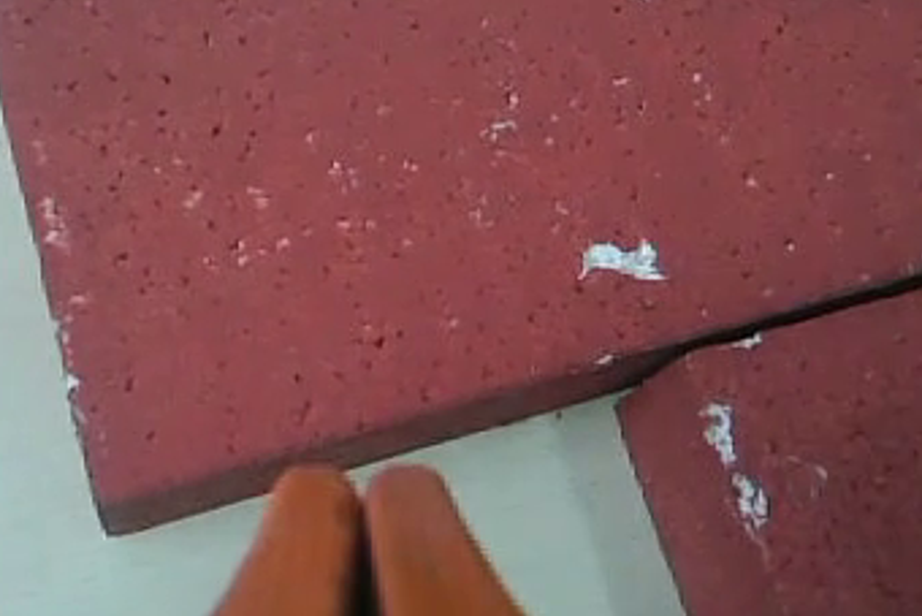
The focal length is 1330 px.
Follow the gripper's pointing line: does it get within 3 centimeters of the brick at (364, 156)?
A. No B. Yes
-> B.
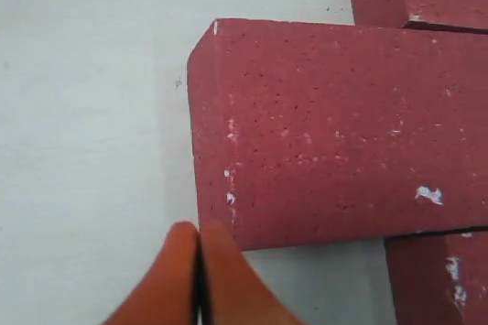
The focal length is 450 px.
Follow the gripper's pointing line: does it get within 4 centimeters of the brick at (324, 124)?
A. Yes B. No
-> B.
